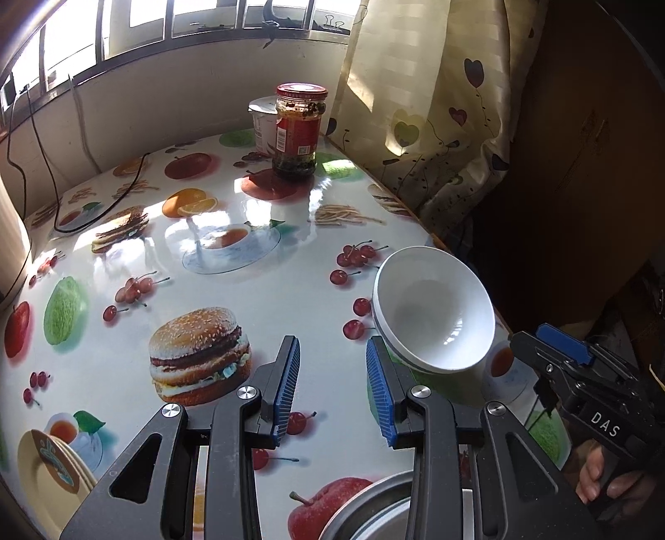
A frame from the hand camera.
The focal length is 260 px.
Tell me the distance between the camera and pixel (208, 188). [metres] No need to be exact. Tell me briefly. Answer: 0.31 meters.
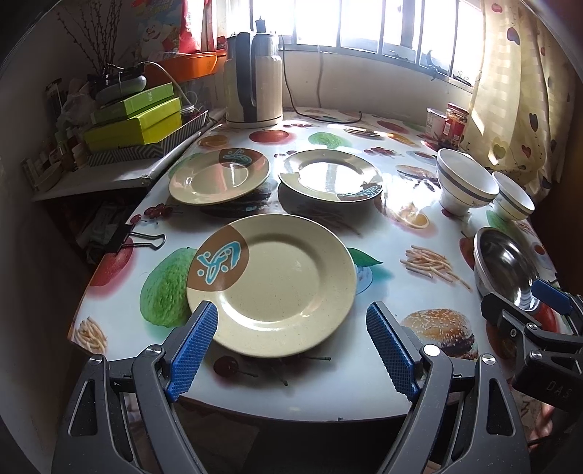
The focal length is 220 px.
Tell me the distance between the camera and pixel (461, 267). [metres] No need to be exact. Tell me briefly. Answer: 0.20 meters.
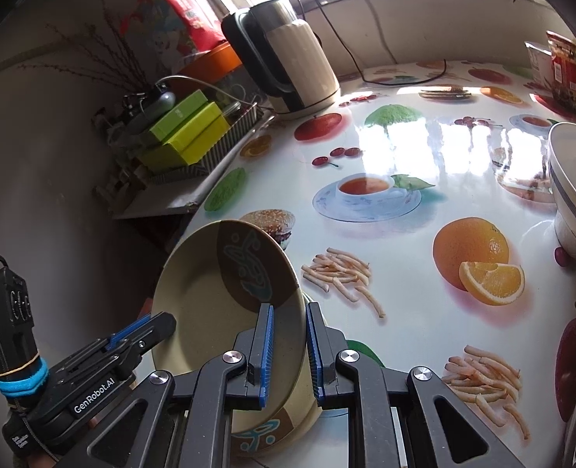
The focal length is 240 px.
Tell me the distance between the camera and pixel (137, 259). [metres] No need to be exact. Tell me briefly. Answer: 0.93 meters.
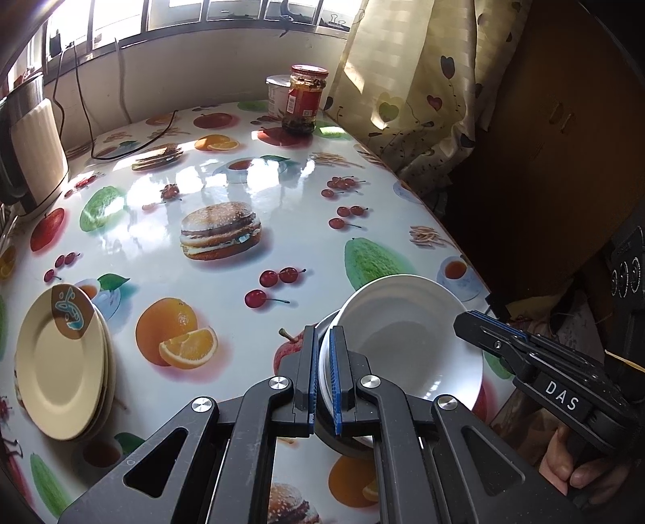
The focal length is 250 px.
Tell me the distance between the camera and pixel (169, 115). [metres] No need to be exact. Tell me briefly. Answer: 0.40 meters.
